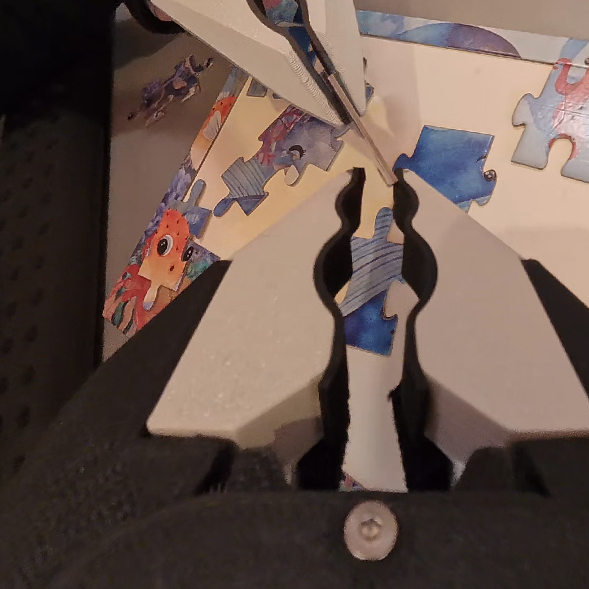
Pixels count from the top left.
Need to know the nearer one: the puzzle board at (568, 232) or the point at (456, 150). puzzle board at (568, 232)
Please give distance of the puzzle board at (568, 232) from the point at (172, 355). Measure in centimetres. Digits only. 14
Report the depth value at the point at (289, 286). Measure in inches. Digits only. 4
